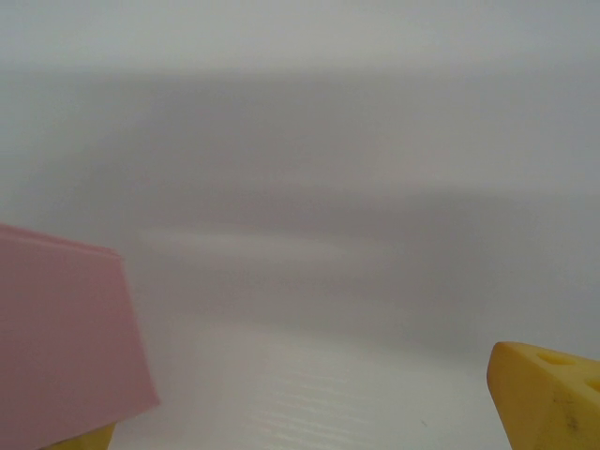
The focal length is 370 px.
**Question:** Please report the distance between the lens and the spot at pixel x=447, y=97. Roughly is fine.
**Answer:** 24 cm.

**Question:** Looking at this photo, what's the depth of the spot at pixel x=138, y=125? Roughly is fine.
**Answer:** 28 cm.

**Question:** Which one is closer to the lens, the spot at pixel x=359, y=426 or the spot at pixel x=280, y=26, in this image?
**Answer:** The spot at pixel x=359, y=426.

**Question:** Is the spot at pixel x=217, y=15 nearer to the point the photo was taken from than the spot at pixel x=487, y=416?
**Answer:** Nope.

